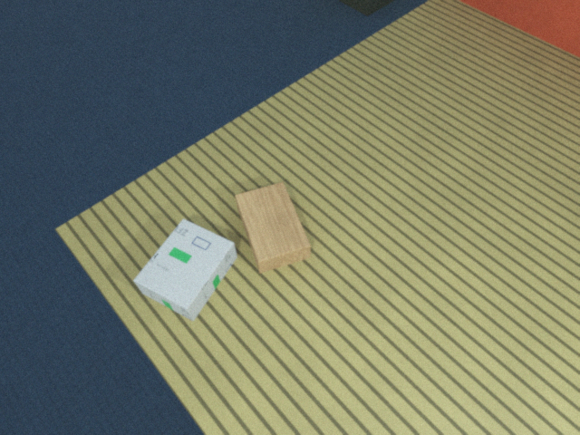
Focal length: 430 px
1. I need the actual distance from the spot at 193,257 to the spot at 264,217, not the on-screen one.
Approximately 10 centimetres
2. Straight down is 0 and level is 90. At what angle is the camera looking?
Approximately 34 degrees
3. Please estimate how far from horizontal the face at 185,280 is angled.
Approximately 0 degrees
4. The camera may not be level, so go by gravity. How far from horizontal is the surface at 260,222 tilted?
Approximately 0 degrees
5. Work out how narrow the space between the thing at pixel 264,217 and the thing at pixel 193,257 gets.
Approximately 2 centimetres
